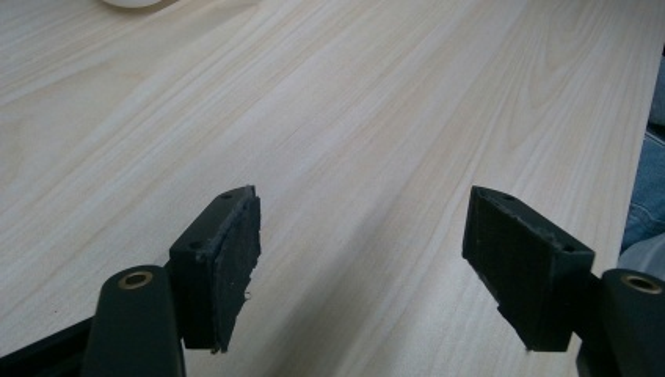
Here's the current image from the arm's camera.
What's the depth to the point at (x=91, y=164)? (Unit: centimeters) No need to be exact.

14cm.

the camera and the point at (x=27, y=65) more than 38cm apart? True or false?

False.

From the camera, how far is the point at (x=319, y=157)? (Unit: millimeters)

163mm.

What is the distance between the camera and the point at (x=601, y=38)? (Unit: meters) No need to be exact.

0.25m.

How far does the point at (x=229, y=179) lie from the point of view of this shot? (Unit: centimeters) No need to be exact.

15cm.

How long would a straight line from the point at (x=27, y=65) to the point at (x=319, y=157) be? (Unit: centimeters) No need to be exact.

14cm.

